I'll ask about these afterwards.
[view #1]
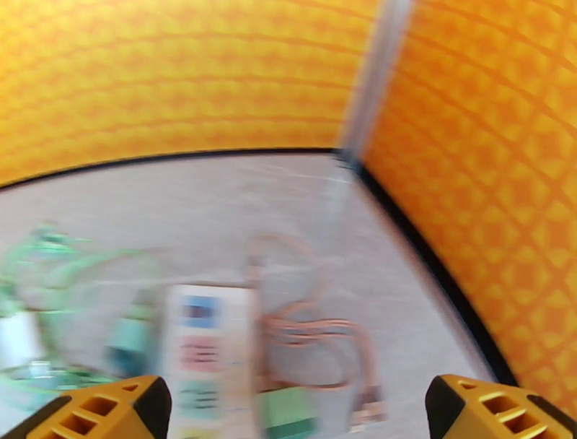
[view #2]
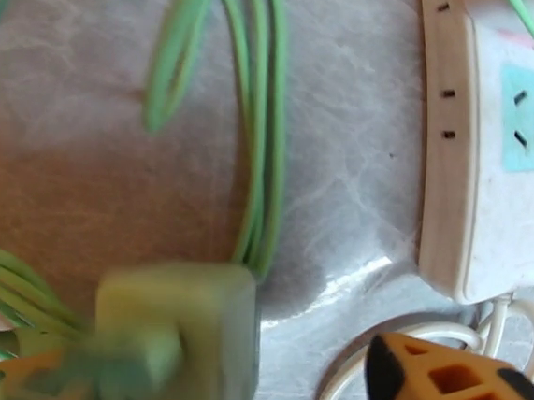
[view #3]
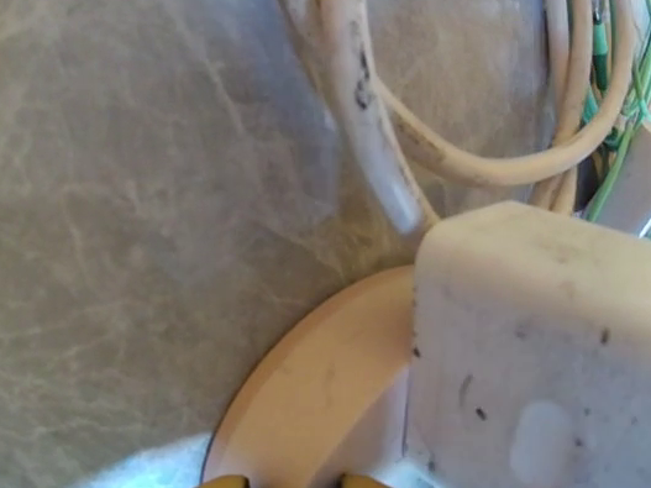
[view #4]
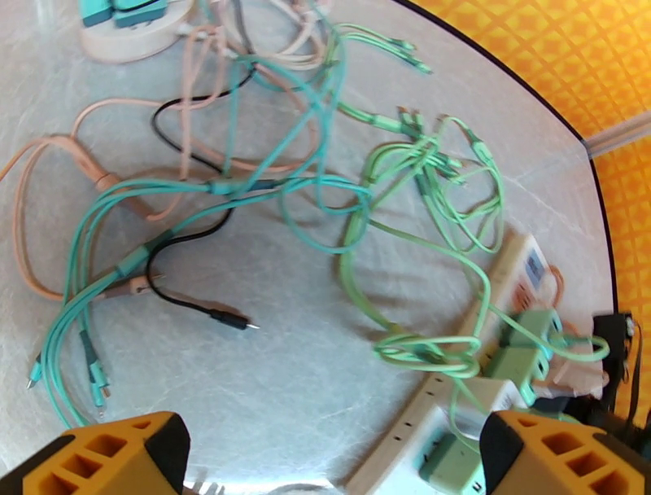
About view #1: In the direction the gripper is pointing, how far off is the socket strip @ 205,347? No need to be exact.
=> 11 centimetres.
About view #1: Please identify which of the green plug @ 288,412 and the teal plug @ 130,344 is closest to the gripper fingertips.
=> The green plug.
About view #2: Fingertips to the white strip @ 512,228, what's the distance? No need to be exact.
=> 9 centimetres.
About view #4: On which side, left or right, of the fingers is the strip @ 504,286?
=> Right.
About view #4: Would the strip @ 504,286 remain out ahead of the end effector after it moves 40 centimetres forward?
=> No.
